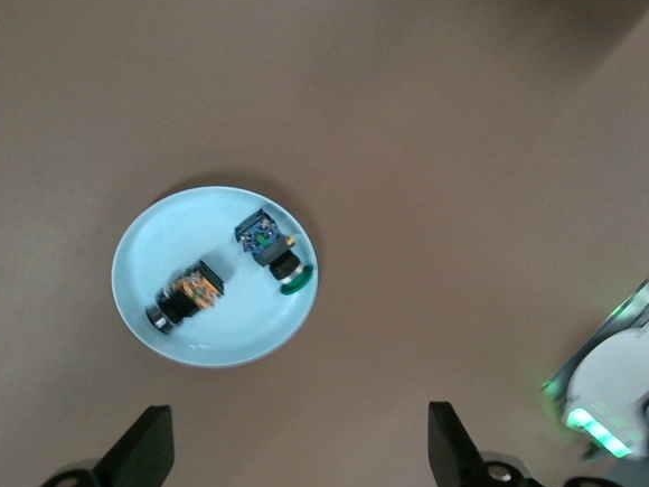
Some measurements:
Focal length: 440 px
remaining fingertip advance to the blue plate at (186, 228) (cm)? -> 23.5 centimetres
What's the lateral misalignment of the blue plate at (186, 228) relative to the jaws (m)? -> Left by 0.121 metres
